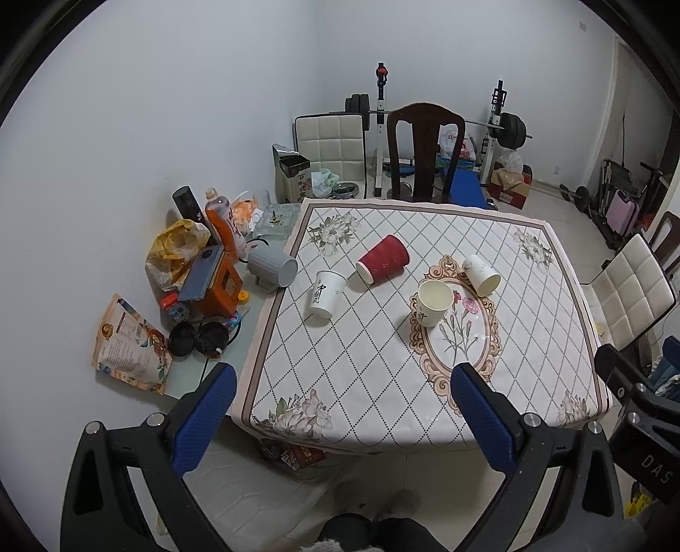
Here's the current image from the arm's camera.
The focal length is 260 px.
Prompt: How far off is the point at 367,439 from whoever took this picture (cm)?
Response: Maybe 40.5cm.

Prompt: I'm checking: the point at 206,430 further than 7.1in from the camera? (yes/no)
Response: No.

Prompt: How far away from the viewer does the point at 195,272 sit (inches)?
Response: 20.1in or so.

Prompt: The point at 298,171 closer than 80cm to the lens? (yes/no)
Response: No.

